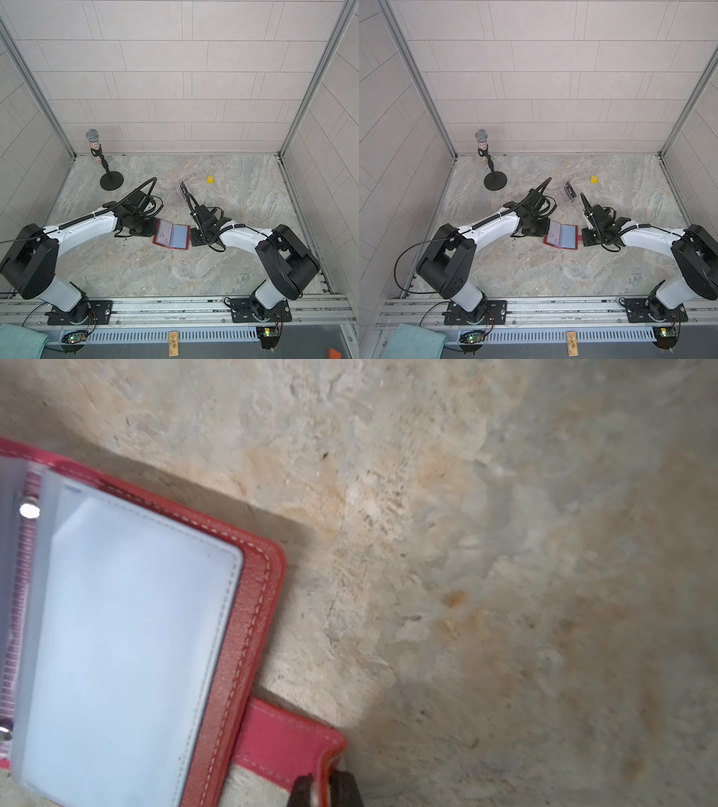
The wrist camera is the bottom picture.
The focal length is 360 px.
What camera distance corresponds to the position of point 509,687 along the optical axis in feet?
0.311

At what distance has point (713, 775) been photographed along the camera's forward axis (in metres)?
0.090

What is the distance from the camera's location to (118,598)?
97 mm

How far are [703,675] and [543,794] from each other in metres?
0.044

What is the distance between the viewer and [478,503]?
0.306ft

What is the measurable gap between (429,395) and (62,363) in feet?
0.367

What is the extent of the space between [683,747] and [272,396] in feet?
0.425

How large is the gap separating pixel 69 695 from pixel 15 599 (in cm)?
3.2

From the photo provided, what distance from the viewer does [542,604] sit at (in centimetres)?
9.3

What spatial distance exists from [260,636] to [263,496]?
0.119 ft

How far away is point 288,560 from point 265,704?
4.0 centimetres

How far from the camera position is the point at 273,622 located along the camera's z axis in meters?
0.102

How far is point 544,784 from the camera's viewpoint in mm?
95

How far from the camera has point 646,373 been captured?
0.087 meters

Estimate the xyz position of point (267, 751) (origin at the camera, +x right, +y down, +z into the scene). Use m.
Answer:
(-0.027, 0.046, 0.102)

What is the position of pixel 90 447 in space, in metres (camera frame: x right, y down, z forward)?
(-0.084, -0.040, 0.106)

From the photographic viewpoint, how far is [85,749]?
0.341 ft

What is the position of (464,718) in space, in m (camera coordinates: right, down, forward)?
(0.027, 0.033, 0.097)
